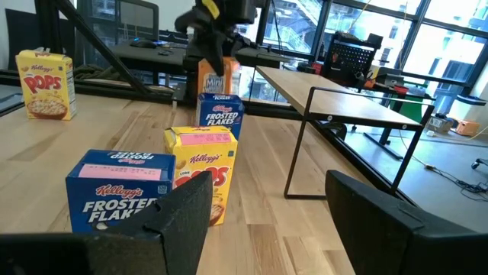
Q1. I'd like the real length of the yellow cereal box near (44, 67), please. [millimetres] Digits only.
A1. 129

